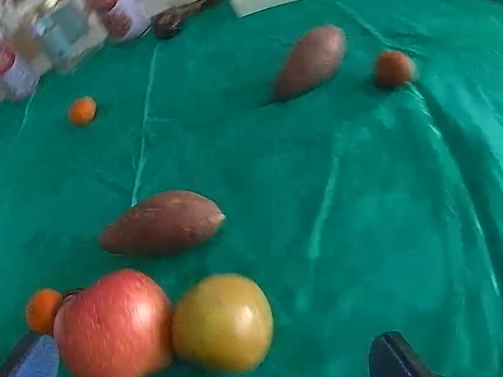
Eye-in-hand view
1. Wider than 0.03 m? I mean the yellow-green fruit near (223,323).
yes
2. How far back from the lens is the yellow-green fruit near (223,323) in m? Round it.
roughly 0.17 m
3. How far from the camera would you say the red apple near (115,332) is in m? Round it.
roughly 0.17 m
